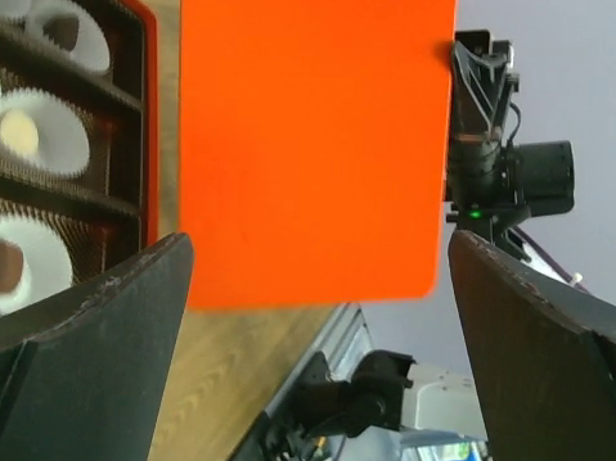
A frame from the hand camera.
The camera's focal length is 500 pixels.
jaw tips to the white paper cup at pixel [46, 262] forward along the gripper's pointing direction: 9.5 centimetres
sideways move to the orange box at pixel [104, 211]: left 16.7 centimetres
required lateral move for the small dark brown chocolate at pixel [1, 270]: left
camera range to the orange box at pixel [104, 211]: 39.2 centimetres
the white paper cup at pixel [46, 262] horizontal side vs hand: left
